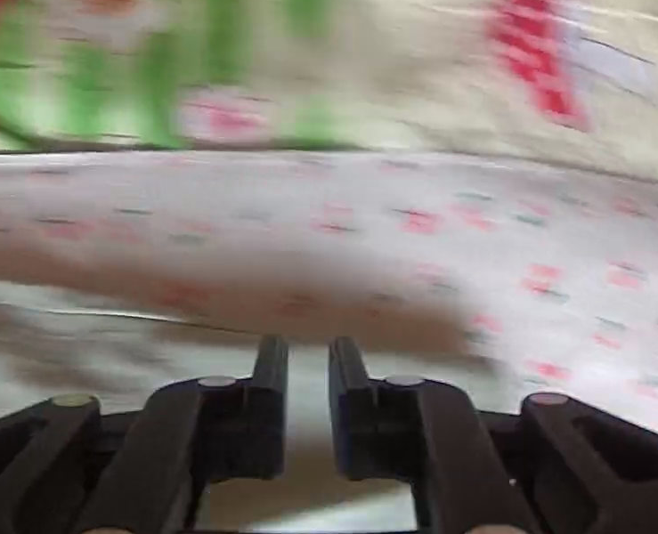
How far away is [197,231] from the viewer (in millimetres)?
280

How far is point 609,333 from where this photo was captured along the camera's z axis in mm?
284

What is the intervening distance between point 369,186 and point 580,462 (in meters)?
0.24

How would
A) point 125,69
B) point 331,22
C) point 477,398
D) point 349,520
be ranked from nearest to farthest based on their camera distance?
point 349,520, point 477,398, point 125,69, point 331,22

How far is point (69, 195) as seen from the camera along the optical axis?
27.5 centimetres

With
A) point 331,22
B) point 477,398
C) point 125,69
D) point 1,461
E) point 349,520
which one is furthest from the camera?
point 331,22

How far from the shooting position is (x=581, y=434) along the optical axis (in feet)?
0.26

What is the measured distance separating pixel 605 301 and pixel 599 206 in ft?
0.18

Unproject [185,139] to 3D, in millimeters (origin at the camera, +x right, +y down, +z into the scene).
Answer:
(-66, -59, 298)

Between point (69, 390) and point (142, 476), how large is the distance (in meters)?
0.18

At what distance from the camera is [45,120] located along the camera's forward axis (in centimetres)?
28.6

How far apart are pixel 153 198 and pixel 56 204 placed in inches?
1.71

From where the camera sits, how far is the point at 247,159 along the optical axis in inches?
11.76

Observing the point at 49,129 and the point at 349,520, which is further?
the point at 49,129

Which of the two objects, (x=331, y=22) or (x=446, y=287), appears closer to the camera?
(x=446, y=287)

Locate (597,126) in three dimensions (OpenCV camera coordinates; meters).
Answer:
(0.156, -0.078, 0.357)

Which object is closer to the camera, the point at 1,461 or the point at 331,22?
the point at 1,461

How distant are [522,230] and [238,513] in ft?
0.59

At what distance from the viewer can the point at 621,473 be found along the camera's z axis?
75 mm

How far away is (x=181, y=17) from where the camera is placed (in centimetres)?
32.0

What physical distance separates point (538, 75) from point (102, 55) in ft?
0.80

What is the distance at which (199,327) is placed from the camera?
25.7cm

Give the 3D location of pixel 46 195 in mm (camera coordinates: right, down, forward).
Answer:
(-124, -30, 272)
